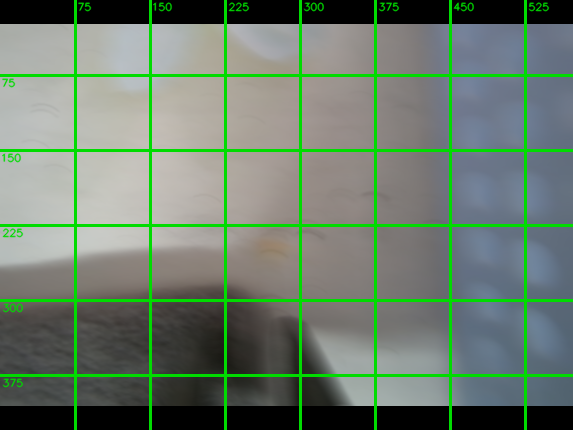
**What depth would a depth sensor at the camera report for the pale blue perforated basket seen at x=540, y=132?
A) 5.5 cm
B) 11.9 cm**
A)

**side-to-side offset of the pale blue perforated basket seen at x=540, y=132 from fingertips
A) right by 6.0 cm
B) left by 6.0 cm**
A)

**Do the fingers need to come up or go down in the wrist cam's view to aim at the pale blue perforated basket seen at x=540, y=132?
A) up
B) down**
A)

